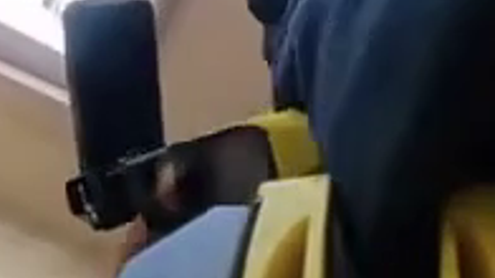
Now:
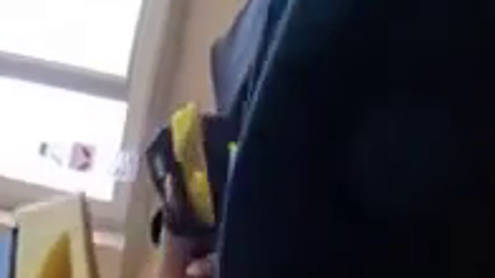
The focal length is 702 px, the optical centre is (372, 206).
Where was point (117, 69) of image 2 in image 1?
out of view
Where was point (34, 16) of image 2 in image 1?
out of view
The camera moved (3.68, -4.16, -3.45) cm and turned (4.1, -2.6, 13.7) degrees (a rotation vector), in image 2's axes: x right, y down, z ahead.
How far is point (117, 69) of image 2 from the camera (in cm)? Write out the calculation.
Match in image 1: out of view, so can't triangulate
Estimated depth ≈ 174.3 cm
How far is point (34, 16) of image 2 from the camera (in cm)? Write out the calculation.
Match in image 1: out of view, so can't triangulate
Estimated depth ≈ 167.4 cm
